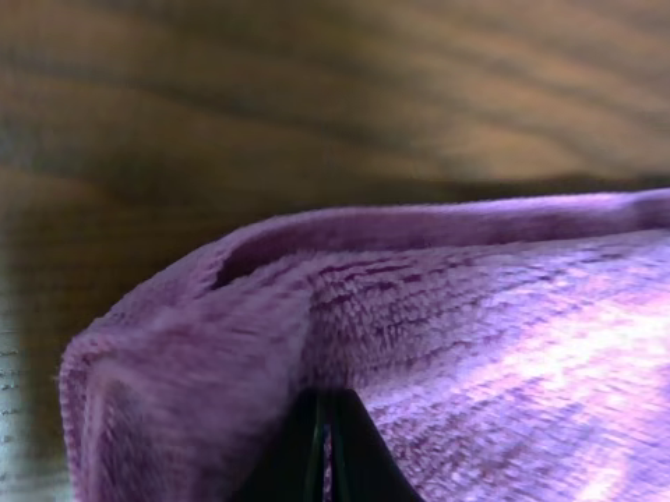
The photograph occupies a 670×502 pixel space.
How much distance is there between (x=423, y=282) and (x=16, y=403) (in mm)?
84

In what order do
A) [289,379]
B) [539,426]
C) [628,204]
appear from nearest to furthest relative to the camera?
1. [289,379]
2. [539,426]
3. [628,204]

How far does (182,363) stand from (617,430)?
119 mm

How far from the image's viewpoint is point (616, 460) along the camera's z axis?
0.13 meters

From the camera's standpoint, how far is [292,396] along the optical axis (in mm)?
76

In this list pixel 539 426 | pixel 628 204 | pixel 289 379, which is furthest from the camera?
pixel 628 204

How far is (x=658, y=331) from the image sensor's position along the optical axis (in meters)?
0.12

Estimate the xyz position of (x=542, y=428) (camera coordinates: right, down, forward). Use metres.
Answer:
(0.051, 0.044, 0.113)

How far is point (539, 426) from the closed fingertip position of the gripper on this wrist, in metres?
0.06

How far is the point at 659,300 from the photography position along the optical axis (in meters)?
0.12

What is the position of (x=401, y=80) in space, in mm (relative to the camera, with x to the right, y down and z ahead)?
(16, -42, 113)

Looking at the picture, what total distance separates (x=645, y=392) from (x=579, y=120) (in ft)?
0.27

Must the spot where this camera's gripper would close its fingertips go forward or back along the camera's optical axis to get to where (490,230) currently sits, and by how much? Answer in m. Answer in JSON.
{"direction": "forward", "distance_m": 0.020}

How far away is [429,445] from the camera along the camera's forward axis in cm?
10.1

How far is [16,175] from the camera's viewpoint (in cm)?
8.2

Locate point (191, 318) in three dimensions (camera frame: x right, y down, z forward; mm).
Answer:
(-23, 11, 72)

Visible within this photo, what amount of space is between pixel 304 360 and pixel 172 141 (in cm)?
5.2

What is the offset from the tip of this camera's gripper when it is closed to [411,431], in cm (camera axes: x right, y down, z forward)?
(2.0, 0.5, 0.2)

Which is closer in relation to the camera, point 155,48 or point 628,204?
point 155,48

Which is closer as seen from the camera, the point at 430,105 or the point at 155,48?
the point at 155,48

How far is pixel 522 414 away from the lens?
0.11 metres

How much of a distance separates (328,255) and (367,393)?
2.8 cm

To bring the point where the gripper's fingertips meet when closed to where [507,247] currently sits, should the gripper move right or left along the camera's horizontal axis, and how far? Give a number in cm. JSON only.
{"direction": "right", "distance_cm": 4.3}

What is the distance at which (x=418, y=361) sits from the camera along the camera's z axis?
92 millimetres

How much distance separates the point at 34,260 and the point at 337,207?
0.210 ft

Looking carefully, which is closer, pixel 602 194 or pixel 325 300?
pixel 325 300

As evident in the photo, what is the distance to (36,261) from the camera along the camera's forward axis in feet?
0.28
